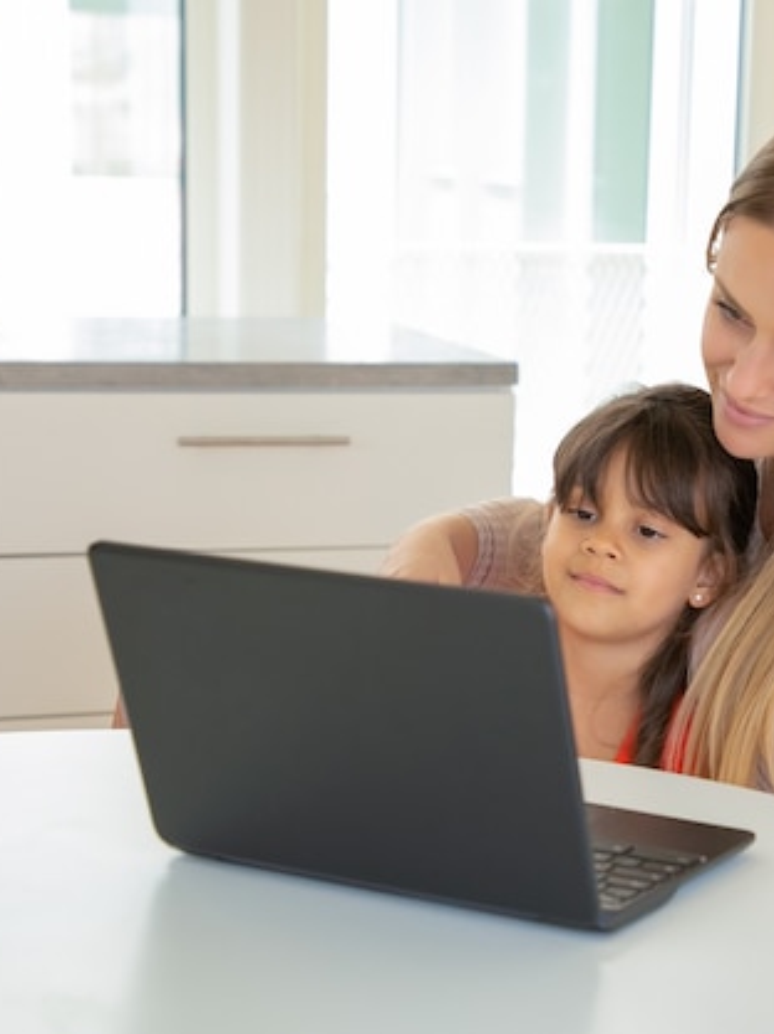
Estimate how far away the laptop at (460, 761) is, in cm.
111.1
